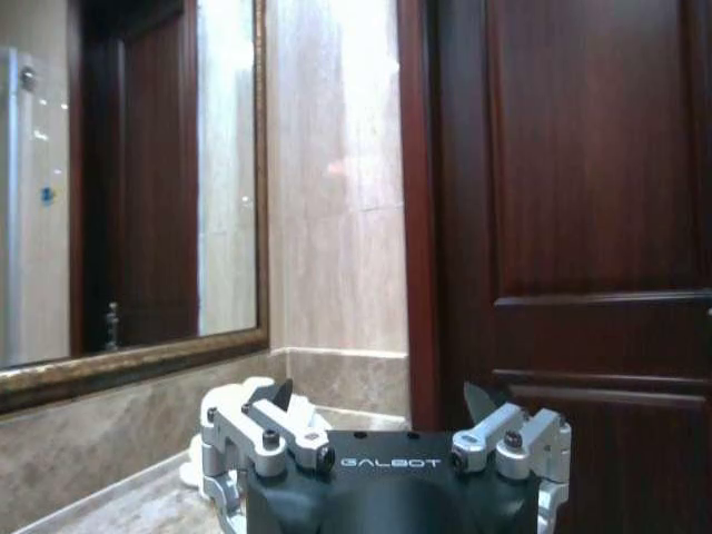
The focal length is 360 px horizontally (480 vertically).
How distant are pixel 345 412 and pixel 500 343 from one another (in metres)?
0.423

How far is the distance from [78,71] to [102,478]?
153.4 centimetres

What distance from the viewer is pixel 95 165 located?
1590mm

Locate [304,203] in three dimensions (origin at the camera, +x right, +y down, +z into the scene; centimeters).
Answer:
(-16.5, -15.0, 108.8)

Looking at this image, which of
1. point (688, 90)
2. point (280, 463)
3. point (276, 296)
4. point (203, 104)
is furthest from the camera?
point (203, 104)

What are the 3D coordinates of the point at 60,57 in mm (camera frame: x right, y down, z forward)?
(-1371, -730, 1663)

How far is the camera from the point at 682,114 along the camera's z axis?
0.770 meters

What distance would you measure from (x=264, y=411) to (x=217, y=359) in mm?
767

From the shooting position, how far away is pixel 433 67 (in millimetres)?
957

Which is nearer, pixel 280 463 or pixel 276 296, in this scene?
pixel 280 463

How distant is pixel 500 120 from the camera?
93.5 centimetres

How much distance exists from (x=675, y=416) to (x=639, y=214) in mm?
333

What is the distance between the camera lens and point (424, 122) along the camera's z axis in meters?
0.910

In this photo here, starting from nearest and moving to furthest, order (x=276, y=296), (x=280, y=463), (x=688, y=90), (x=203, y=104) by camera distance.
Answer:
(x=280, y=463)
(x=688, y=90)
(x=276, y=296)
(x=203, y=104)

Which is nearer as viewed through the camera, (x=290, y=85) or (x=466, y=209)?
(x=466, y=209)

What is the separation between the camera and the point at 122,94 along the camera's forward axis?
1.622m

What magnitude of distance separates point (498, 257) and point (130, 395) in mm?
845

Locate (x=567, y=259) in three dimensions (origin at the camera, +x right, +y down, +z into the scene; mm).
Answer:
(498, -17, 858)

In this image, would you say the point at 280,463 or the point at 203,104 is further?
the point at 203,104

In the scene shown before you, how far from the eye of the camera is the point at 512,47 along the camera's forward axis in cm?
92.7

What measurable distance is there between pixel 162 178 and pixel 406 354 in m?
1.164

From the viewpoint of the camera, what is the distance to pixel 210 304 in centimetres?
121.5

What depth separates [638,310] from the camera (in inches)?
31.33
